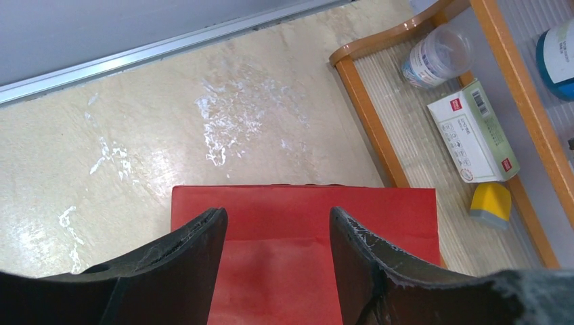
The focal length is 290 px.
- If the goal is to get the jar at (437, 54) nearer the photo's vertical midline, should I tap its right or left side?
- right
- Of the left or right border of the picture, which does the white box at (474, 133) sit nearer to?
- right
